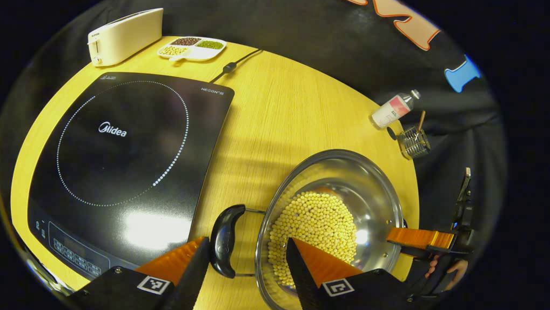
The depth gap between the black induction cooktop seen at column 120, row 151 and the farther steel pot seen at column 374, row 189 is 0.098 m.
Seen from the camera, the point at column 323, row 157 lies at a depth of 0.183 m.
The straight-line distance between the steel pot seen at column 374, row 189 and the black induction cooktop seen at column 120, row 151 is 0.341 m.
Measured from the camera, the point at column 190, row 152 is 0.167 m away.
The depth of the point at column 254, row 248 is 0.180 m.
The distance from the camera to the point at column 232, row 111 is 0.266 m.
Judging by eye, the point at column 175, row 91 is 0.192 m from the camera.
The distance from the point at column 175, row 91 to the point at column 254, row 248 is 0.255 m.
